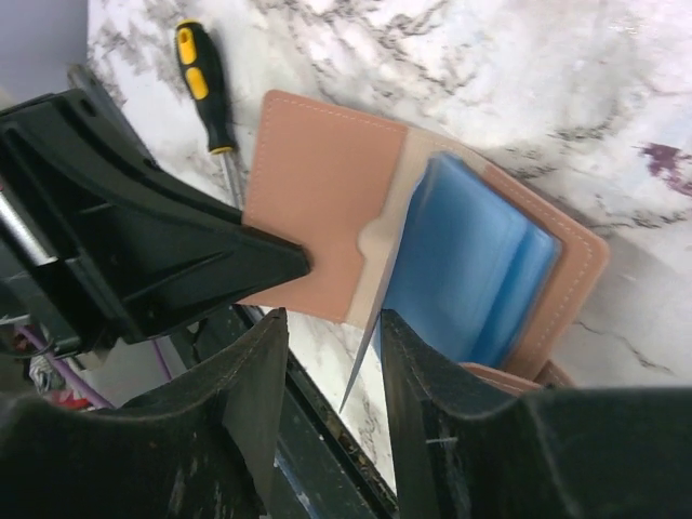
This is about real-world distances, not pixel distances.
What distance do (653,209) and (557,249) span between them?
0.031 metres

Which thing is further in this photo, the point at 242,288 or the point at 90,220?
the point at 242,288

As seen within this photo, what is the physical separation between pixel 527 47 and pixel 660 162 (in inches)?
2.30

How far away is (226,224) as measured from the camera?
182mm

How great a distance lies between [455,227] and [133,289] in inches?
5.28

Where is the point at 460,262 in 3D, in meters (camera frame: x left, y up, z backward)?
(-0.041, 0.000, -0.156)

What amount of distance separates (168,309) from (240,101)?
0.491ft

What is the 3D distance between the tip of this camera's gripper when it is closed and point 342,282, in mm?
58

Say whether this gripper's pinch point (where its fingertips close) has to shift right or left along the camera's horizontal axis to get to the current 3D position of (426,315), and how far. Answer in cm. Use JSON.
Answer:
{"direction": "right", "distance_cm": 3.7}

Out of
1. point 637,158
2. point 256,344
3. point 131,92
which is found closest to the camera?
point 256,344

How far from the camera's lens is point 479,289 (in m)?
0.150

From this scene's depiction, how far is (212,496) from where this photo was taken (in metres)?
0.068

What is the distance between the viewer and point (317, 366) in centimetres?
26.9

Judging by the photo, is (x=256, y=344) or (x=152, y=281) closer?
(x=256, y=344)

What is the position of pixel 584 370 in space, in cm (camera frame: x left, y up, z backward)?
(-8.5, -3.9, -15.2)

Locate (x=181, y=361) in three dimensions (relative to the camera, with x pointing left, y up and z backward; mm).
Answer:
(171, -101, -429)

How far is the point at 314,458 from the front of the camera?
0.295m

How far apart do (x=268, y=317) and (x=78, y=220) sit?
3.40 inches

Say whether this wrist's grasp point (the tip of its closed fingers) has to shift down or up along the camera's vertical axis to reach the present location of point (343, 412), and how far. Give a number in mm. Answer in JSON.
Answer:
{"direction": "down", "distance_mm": 72}

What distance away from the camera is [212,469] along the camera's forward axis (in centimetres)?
6.8

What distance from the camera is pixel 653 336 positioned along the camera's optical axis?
13.5 cm

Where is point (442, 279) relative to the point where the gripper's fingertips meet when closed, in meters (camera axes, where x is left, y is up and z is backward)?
(-0.042, 0.013, -0.016)

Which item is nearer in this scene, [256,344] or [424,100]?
[256,344]

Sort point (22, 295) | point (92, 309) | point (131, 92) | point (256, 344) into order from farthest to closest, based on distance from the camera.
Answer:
point (131, 92) > point (92, 309) > point (22, 295) > point (256, 344)

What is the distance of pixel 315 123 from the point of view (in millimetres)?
170

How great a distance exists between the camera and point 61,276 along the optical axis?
16.3cm

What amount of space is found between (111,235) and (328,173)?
9.2 centimetres
